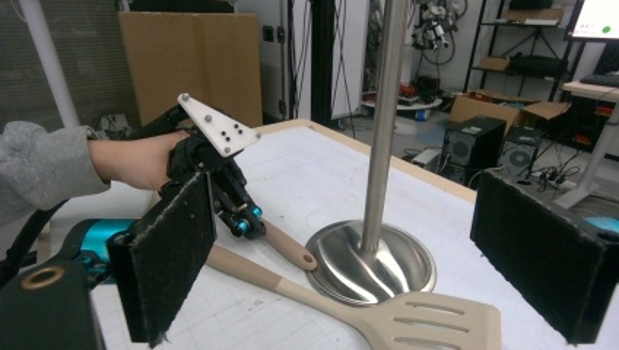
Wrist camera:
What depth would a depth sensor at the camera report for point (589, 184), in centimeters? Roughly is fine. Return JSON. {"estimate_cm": 163}
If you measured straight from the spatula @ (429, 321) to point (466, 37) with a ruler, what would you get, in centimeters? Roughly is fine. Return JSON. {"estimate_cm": 350}
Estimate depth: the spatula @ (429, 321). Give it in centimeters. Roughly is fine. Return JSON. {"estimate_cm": 26}
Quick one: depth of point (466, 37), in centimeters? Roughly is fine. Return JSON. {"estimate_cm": 309}
